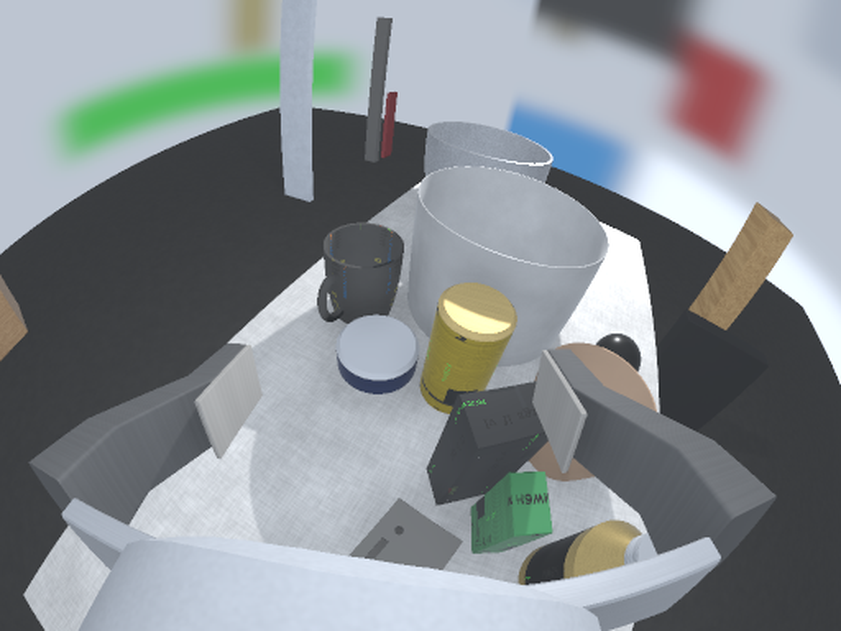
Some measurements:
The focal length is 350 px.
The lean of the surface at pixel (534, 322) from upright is 2°.
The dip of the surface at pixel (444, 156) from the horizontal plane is 88°.
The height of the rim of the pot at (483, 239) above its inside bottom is 14.6 centimeters.
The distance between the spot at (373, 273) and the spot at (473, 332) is 13.4 centimeters.
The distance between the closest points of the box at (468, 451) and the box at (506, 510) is 0.9 centimeters.
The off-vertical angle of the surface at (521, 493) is 89°.
